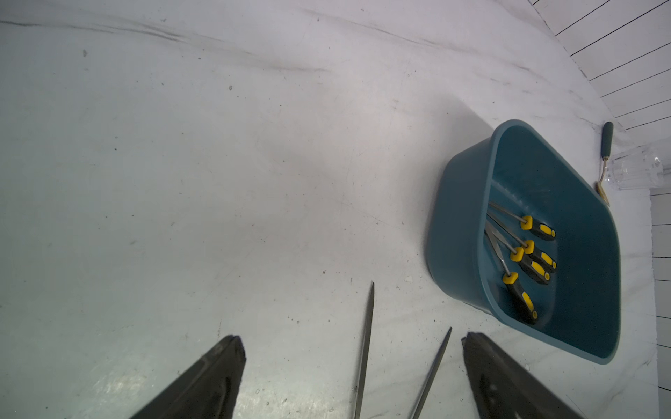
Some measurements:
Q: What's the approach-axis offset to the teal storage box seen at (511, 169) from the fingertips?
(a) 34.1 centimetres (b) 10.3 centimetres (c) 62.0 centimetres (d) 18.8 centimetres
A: d
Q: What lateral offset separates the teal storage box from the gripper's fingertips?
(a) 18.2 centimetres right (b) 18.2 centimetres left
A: a
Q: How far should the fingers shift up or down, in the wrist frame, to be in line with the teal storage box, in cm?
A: 0.8 centimetres up.
